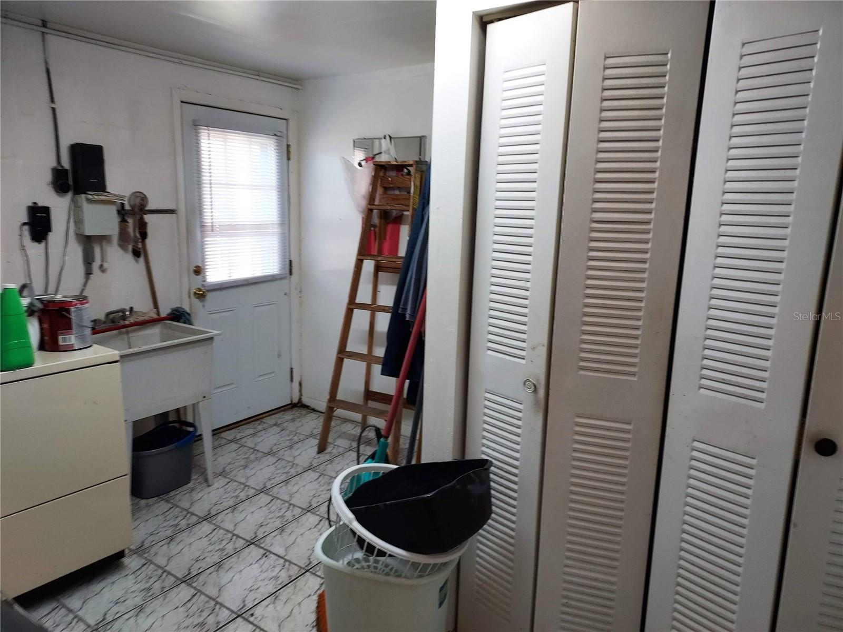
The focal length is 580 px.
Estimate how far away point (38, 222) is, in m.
2.76
